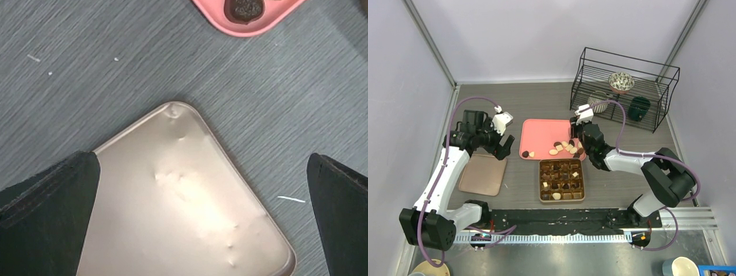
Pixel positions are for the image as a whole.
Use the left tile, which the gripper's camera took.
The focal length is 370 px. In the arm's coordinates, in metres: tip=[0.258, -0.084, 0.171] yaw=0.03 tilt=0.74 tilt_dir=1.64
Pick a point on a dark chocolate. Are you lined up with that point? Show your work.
Dark chocolate: pixel (242, 0)
Going straight down, the gripper lands at: (211, 110)
Error right in the image: about 0.024 m
Error up in the image: about 0.083 m
Image right, in the arm's axes = (cos(yaw), sin(yaw)) = (cos(0.03), sin(0.03)) = (1.000, 0.030)
Image up, in the arm's axes = (-sin(yaw), cos(yaw)) = (-0.030, 1.000)
Move = error right * image right + error up * image up = 0.024 * (1.000, 0.030) + 0.083 * (-0.030, 1.000) = (0.022, 0.084) m
New position = tip + move = (0.258, -0.084) + (0.022, 0.084) = (0.280, 0.000) m
Length of the move = sqrt(0.022^2 + 0.084^2) = 0.087 m
Lined up (within 0.02 m)? 0.087 >= 0.02, so no
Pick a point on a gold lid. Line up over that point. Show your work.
Gold lid: pixel (181, 246)
Going straight down, the gripper lands at: (211, 110)
Error right in the image: about -0.026 m
Error up in the image: about -0.120 m
Image right, in the arm's axes = (cos(yaw), sin(yaw)) = (cos(0.03), sin(0.03)) = (1.000, 0.030)
Image up, in the arm's axes = (-sin(yaw), cos(yaw)) = (-0.030, 1.000)
Move = error right * image right + error up * image up = -0.026 * (1.000, 0.030) + (-0.120) * (-0.030, 1.000) = (-0.022, -0.121) m
New position = tip + move = (0.258, -0.084) + (-0.022, -0.121) = (0.236, -0.205) m
Length of the move = sqrt((-0.022)^2 + (-0.121)^2) = 0.123 m
Lined up before the move (within 0.02 m)? 0.123 >= 0.02, so no
